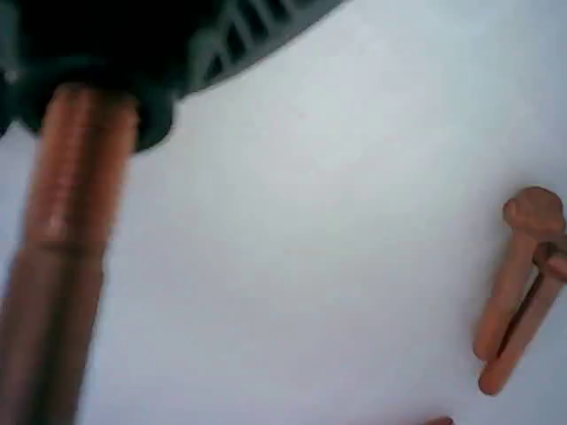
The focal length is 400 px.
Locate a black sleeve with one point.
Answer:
(152,124)

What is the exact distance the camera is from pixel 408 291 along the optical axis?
15.5cm
